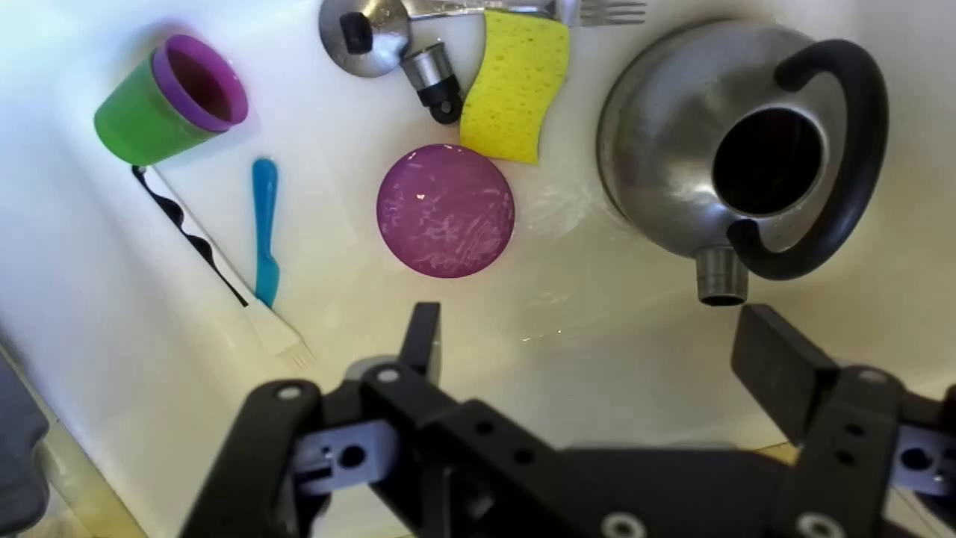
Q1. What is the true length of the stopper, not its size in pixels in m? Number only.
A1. 0.064

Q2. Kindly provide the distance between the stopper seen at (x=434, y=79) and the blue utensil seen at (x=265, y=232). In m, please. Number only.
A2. 0.222

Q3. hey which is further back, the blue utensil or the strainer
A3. blue utensil

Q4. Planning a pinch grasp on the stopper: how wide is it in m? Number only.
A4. 0.035

